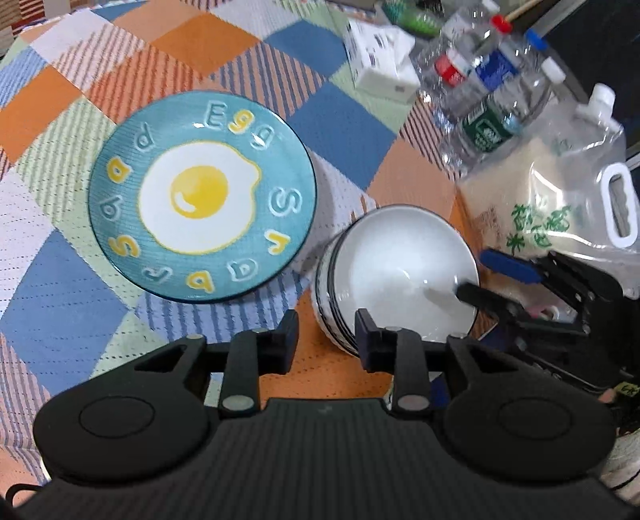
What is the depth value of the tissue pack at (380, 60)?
about 367 millimetres

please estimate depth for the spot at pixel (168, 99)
about 237 millimetres

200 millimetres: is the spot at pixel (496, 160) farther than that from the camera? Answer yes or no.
yes

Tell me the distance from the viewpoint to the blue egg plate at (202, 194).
about 260 millimetres

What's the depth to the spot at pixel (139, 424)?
about 45 millimetres

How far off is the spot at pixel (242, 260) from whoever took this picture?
about 246 millimetres

